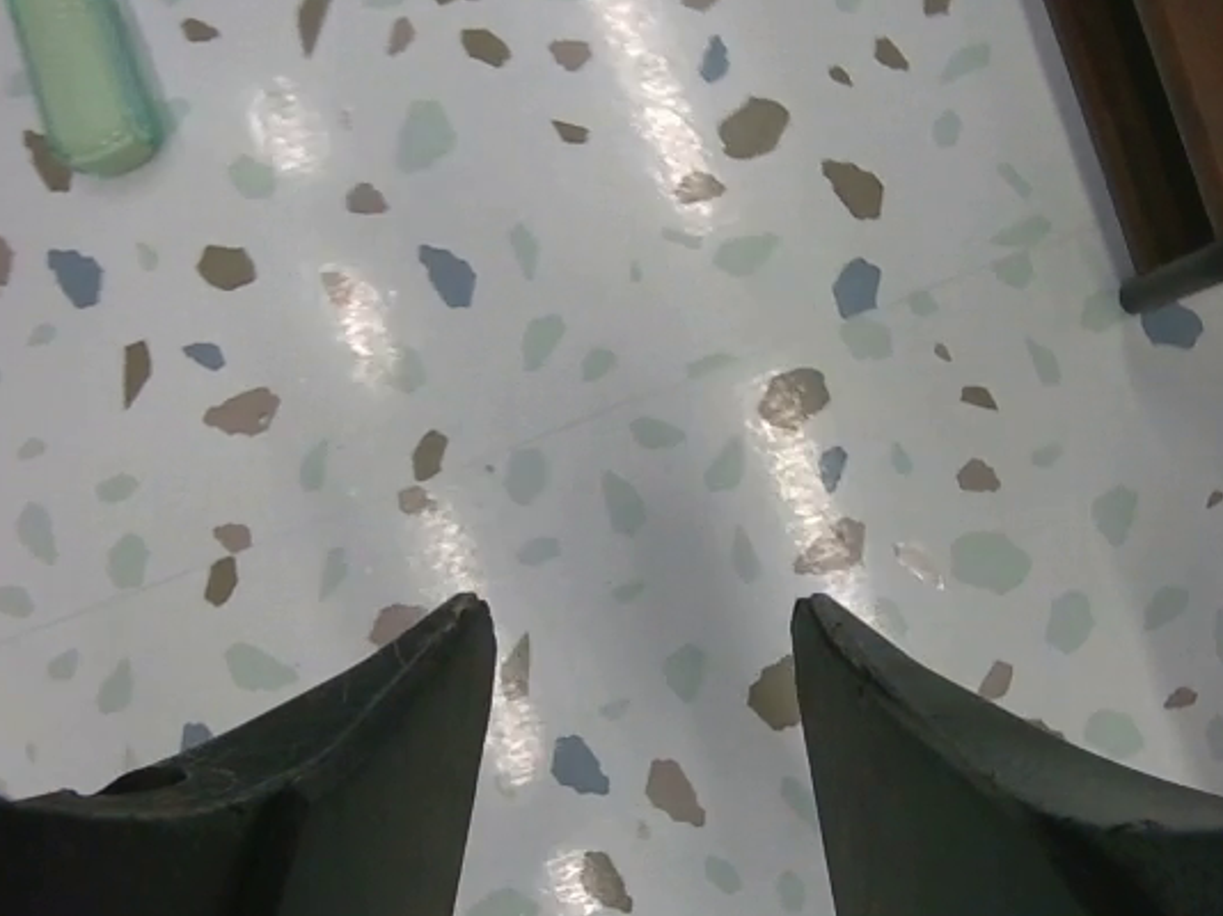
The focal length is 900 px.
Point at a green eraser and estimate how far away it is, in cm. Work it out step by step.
Position in the image: (83, 46)
Edge pixels: (28, 68), (129, 38)
Apparent size = √((129 − 28)² + (68 − 38)²) = 105 px
Real size ≈ 2.6 cm
Distance = focal length × real size ÷ apparent size = 900 × 2.6 ÷ 105 = 22.3 cm
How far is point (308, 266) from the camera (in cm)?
24.1
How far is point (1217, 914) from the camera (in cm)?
4.5
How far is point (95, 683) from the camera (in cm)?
24.7
